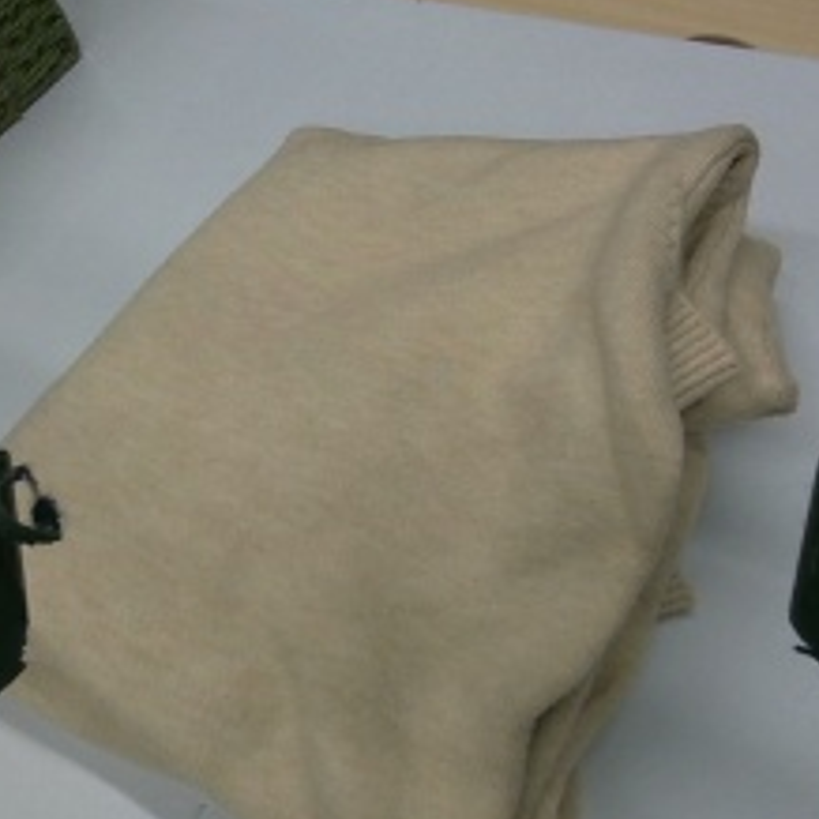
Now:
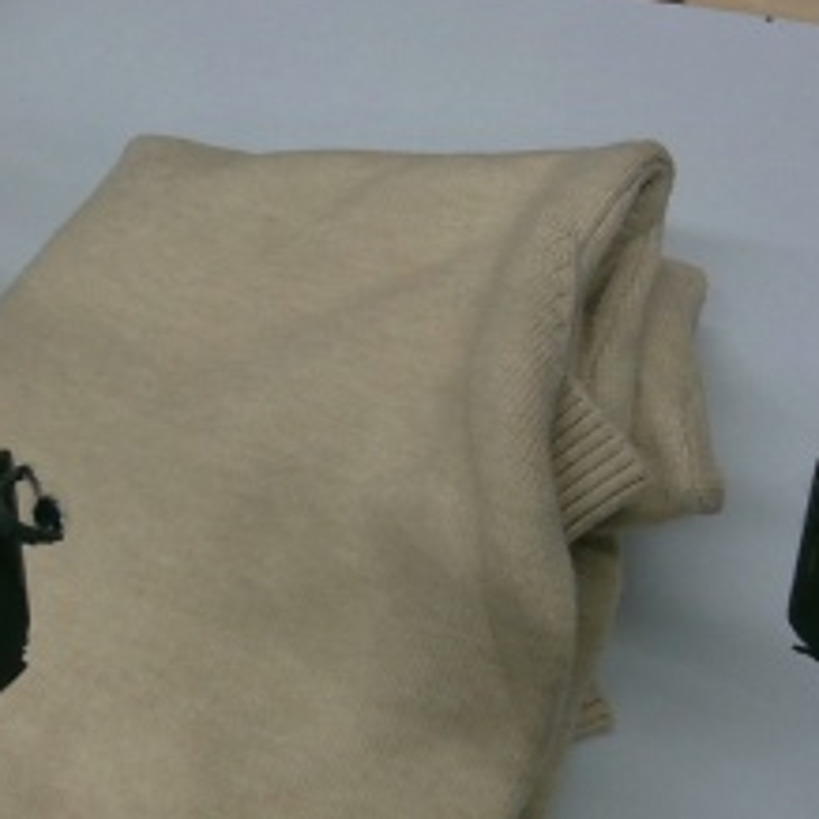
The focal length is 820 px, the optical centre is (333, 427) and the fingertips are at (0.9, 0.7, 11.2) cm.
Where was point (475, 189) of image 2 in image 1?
[593, 164]
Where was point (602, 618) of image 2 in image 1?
[691, 503]
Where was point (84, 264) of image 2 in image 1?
[262, 213]
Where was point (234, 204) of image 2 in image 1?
[389, 173]
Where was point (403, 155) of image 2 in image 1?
[531, 141]
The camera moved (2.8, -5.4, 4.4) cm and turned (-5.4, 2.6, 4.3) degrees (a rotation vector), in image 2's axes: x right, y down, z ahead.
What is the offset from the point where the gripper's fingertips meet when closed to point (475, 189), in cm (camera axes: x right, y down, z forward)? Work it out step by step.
In image 1: (593, 164)
Lens distortion: small
Corrected for the turn = (593, 164) rotated by (5.4, -2.6, -4.3) degrees = (538, 62)
Parallax in y = 62 - 189 = -127 px
Pixels from centre = 62 - 427 = -365 px
Depth = (focal length * move down - pixels from centre * move ahead) / parallax = (820 * (-5.4) - (-365) * 4.4) / (-127) = (-4428 - (-1606)) / (-127) = -2822 / (-127) = 22.2 cm
Right of the camera = (x - centre x) * depth / focal length = (475 - 333) * 22.2 / 820 = 3.8 cm
Down from the camera = (y - centre y) * depth / focal length = (189 - 427) * 22.2 / 820 = -6.4 cm
From the fingertips = (right, down, depth) - fingertips = (3.8, -6.4, 22.2) - (0.9, 0.7, 11.2) = (2.9, -7.1, 11.0) cm
If I closed now, would that point be between the fingertips? no
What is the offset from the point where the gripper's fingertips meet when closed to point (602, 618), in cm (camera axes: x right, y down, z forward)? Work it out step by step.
In image 1: (691, 503)
Lens distortion: small
Corrected for the turn = (691, 503) rotated by (5.4, -2.6, -4.3) degrees = (648, 400)
Parallax in y = 400 - 618 = -218 px
Pixels from centre = 400 - 427 = -27 px
Depth = (focal length * move down - pixels from centre * move ahead) / parallax = (820 * (-5.4) - (-27) * 4.4) / (-218) = (-4428 - (-118.8)) / (-218) = -4309.2 / (-218) = 19.8 cm
Right of the camera = (x - centre x) * depth / focal length = (602 - 333) * 19.8 / 820 = 6.5 cm
Down from the camera = (y - centre y) * depth / focal length = (618 - 427) * 19.8 / 820 = 4.6 cm
From the fingertips = (right, down, depth) - fingertips = (6.5, 4.6, 19.8) - (0.9, 0.7, 11.2) = (5.6, 3.9, 8.6) cm
If I closed now, would that point be between the fingertips? no
